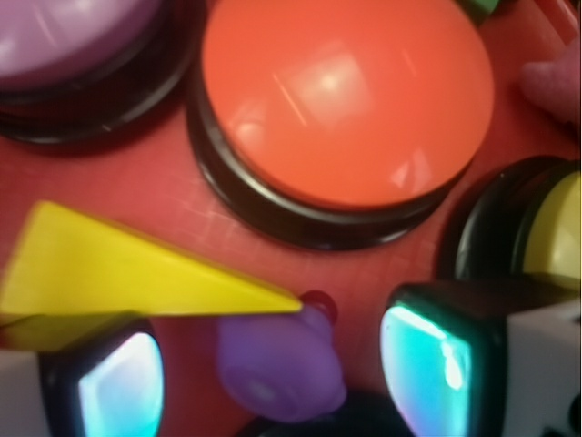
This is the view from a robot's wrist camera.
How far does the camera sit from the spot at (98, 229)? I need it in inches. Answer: 2.5 inches
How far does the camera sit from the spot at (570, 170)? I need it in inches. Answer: 2.9 inches
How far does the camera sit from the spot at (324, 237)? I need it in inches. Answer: 3.2 inches
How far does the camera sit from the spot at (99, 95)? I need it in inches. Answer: 3.1 inches
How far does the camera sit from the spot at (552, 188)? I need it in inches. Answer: 2.9 inches
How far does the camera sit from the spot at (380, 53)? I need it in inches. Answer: 2.6 inches
